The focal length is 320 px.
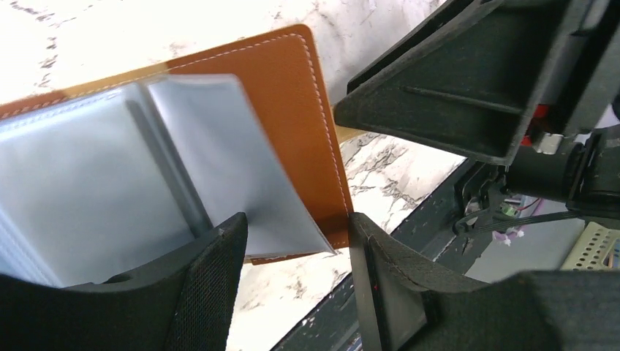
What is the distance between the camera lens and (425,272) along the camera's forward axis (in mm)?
77

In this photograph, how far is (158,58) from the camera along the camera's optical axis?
5.35 inches

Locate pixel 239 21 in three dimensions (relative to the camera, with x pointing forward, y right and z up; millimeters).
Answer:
(154, -36, 77)

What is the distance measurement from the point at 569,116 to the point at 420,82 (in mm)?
58

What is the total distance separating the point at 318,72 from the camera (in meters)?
0.12

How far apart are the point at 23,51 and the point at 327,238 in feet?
0.45

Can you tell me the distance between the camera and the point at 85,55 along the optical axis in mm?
121

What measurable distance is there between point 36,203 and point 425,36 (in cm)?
18.5

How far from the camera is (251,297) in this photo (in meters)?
0.19

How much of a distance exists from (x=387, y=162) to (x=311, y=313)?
0.12 metres

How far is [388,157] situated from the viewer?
240 mm

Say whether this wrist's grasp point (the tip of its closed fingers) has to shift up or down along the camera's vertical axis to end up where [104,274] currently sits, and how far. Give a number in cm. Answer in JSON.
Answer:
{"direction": "down", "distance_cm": 2.1}

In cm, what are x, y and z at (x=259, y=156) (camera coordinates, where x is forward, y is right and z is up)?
(13.2, -2.2, 1.0)

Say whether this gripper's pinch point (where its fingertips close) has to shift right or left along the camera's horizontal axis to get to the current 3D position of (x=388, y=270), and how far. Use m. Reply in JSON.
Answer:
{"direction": "right", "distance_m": 0.026}

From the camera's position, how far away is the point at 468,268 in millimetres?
354

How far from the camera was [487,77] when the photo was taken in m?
0.13

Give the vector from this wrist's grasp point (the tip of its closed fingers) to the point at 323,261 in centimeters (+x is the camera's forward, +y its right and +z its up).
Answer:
(7.1, 1.5, -3.8)

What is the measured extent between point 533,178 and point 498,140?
231 mm

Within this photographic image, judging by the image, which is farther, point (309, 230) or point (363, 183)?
point (363, 183)

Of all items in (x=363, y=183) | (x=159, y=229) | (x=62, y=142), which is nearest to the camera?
(x=62, y=142)

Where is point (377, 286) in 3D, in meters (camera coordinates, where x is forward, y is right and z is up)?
(0.089, 0.018, -0.030)

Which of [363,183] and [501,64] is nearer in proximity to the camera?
[501,64]

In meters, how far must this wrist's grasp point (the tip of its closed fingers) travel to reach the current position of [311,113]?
0.05

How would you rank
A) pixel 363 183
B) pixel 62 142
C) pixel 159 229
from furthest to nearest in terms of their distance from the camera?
pixel 363 183, pixel 159 229, pixel 62 142

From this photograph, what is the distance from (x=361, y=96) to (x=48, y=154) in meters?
0.13

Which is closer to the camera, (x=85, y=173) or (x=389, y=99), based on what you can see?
(x=85, y=173)

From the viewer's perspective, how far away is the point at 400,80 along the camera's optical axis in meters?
0.14
